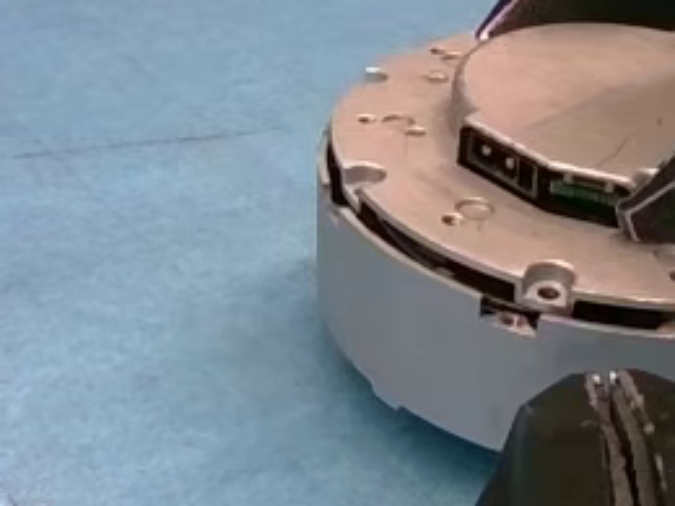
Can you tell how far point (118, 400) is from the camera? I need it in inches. Its depth is about 6.1 in.
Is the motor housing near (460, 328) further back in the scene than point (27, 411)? No.
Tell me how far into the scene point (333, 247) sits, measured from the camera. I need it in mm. The camera is 147 mm from point (333, 247).
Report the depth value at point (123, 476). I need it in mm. It's roughly 143 mm from the lens.
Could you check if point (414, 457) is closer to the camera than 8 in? Yes.
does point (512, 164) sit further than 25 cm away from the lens No.
